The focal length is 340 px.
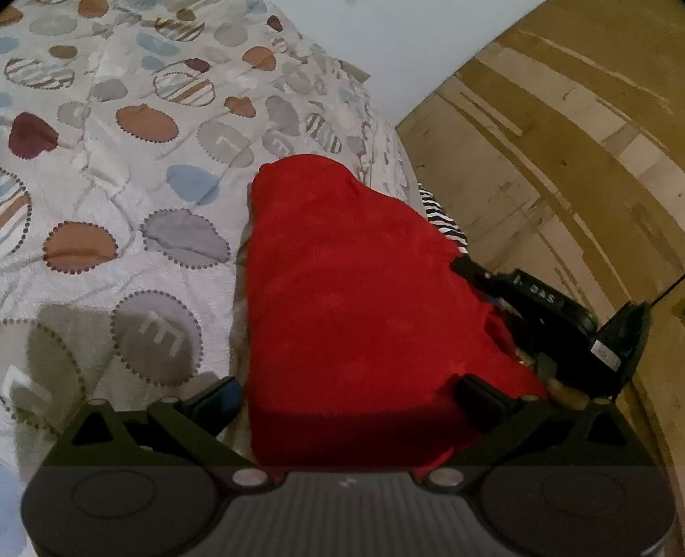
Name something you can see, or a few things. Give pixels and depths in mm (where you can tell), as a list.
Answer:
- red cloth [358, 302]
- patterned quilt [118, 175]: 192 mm

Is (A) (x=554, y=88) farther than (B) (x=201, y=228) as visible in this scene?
Yes

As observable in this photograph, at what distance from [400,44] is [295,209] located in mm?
1458

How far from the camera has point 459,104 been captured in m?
1.271

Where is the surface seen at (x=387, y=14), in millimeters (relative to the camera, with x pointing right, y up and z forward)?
(187, 1162, 1119)

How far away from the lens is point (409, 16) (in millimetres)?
1136

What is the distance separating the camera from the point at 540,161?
905mm

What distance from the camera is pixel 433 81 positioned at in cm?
140.4

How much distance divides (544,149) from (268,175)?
1017mm

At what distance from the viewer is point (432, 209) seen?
2.703 feet

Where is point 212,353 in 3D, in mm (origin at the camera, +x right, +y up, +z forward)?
(-78, -44, 187)

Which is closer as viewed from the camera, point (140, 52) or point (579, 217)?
point (140, 52)

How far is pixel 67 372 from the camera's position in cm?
11.7

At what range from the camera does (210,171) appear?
0.270 meters

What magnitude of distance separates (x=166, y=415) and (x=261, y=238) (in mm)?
158

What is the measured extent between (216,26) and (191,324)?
51.2 cm

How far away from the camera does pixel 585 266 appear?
715mm

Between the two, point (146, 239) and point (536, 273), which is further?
point (536, 273)
